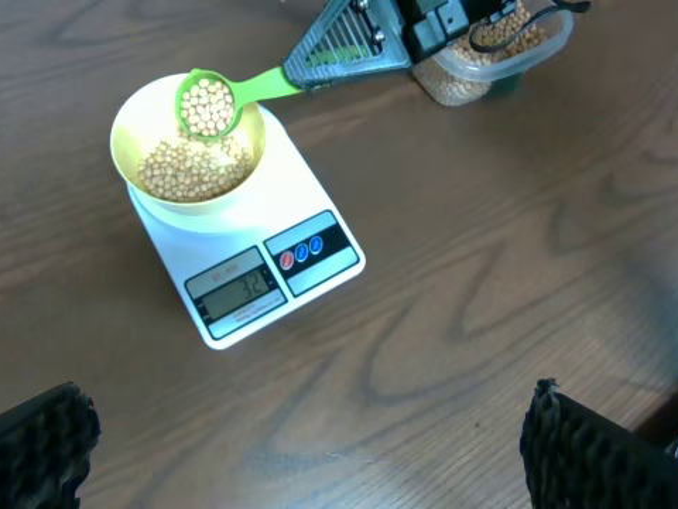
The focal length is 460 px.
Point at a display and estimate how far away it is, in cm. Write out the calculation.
Position in the image: (243, 289)
Opposite edges: (206, 310), (263, 279)
Apparent span = sqrt((263 - 206)**2 + (310 - 279)**2) = 65 px
Real span ~ 5.2 cm
Depth = focal length * real span / apparent span = 460 * 5.2 / 65 = 36.8 cm
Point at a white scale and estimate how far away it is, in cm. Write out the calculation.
Position in the image: (259, 256)
Opposite edges: (170, 274), (319, 185)
Apparent span = sqrt((319 - 170)**2 + (274 - 185)**2) = 174 px
Real span ~ 14.9 cm
Depth = focal length * real span / apparent span = 460 * 14.9 / 174 = 39.4 cm
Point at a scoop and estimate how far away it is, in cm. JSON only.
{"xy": [269, 85], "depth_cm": 30.2}
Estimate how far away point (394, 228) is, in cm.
43.0
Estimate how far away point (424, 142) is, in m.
0.470
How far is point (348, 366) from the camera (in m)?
0.377
